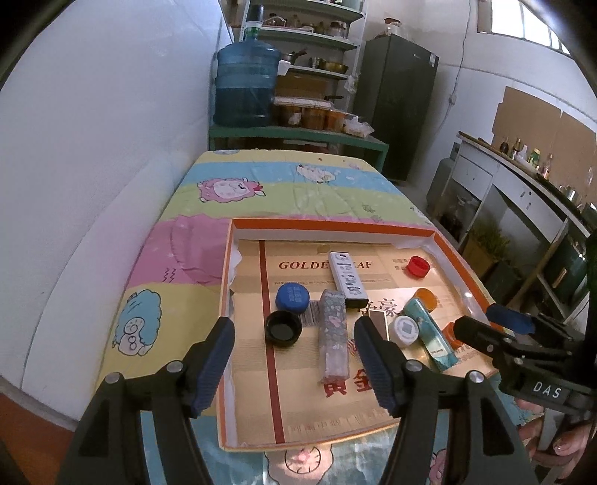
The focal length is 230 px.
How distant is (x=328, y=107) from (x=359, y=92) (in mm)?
1261

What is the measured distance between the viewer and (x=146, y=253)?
23.7 centimetres

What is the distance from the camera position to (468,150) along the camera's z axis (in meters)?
0.965

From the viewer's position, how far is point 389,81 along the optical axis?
1.355m

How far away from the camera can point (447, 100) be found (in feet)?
4.512

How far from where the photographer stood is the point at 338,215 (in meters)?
0.353

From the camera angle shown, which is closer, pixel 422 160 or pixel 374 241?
pixel 374 241

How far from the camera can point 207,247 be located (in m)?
0.257

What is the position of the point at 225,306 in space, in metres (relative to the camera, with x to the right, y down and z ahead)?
(-0.057, 0.037, 0.179)

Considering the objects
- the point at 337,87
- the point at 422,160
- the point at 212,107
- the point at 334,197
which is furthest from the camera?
the point at 422,160

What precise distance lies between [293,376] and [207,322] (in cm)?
8.8

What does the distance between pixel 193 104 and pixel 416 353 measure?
70.5 cm

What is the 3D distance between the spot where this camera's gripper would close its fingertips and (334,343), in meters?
0.053

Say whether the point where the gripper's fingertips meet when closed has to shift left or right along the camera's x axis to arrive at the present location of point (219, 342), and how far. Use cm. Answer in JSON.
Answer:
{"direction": "left", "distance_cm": 3.3}

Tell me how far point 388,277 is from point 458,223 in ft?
4.648

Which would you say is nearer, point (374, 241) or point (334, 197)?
point (374, 241)

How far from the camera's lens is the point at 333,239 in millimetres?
289

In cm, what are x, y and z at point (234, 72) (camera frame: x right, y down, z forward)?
(-24.1, -73.8, 65.0)

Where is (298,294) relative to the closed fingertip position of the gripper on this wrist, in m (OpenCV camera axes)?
(0.003, -0.005, 0.069)

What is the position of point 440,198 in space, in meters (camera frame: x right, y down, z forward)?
(0.991, -0.424, 1.298)

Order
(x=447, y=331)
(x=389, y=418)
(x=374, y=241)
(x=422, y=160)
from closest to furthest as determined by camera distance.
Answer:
(x=389, y=418), (x=447, y=331), (x=374, y=241), (x=422, y=160)

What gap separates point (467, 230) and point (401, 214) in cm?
108.3

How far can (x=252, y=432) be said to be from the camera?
12.4 cm

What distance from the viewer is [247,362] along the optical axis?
0.163 m

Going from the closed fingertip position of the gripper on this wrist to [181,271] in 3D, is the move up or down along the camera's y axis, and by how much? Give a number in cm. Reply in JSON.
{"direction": "up", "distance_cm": 2.3}

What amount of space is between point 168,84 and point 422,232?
1.638ft

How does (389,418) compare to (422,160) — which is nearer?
(389,418)
